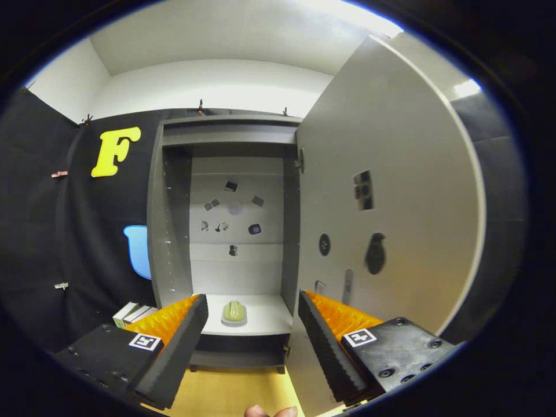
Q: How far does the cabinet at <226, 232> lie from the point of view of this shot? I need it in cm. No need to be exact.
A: 65 cm
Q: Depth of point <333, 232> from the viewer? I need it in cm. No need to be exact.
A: 28 cm
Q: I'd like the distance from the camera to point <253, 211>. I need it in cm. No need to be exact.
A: 67 cm
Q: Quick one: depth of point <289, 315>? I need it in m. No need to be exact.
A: 0.49 m
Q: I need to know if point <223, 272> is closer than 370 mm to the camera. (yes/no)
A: no
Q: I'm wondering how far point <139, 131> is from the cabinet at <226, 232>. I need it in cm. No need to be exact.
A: 82 cm
